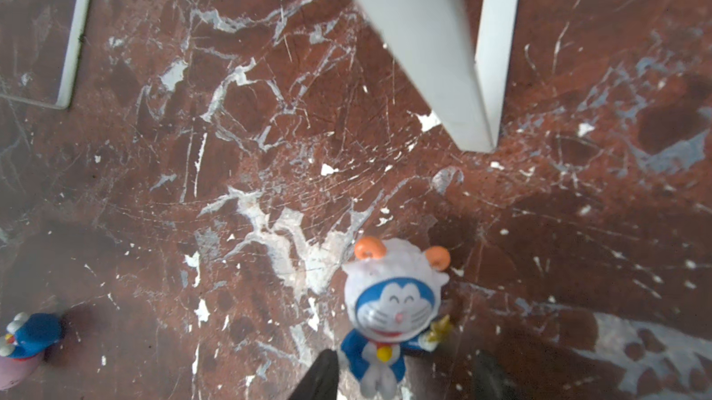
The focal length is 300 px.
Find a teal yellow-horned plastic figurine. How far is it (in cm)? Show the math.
Pixel: (395, 277)
Opposite edges: (392, 396), (399, 239)
Span in pixels = sqrt((399 - 392)**2 + (396 - 239)**2) = 157 px
Actual span ~ 4.9 cm
Distance from the camera = focal length * actual span / span in pixels = 300 * 4.9 / 157 = 9.4 cm
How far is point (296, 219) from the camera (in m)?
0.136
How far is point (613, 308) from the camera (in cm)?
9.2
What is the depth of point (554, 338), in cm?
9.7
